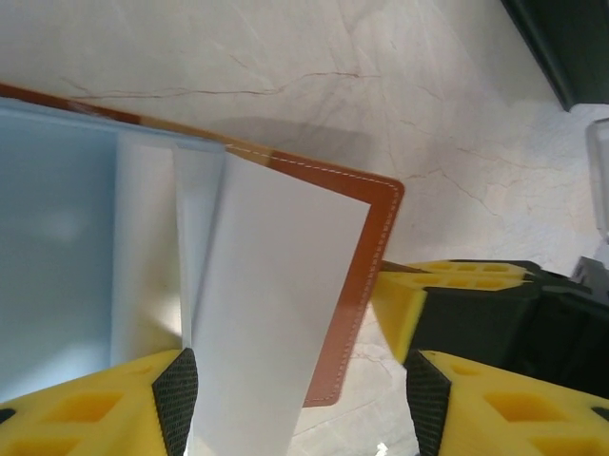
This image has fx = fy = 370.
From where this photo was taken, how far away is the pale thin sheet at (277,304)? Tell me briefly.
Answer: The camera sees the pale thin sheet at (277,304) at a depth of 110 millimeters.
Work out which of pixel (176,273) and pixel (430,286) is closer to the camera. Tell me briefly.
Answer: Pixel (176,273) and pixel (430,286) differ in depth, and the closer of them is pixel (176,273).
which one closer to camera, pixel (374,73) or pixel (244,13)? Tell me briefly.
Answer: Looking at pixel (374,73) and pixel (244,13), the camera sits closer to pixel (244,13).
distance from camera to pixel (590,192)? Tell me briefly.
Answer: From the viewpoint of this photo, pixel (590,192) is 377 millimeters away.
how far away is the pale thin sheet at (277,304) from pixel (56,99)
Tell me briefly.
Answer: The straight-line distance between pixel (56,99) and the pale thin sheet at (277,304) is 79 millimeters.
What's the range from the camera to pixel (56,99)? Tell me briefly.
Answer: Seen from the camera, pixel (56,99) lies at a depth of 93 millimeters.
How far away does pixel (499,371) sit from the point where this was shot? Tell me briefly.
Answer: The depth of pixel (499,371) is 75 millimeters.
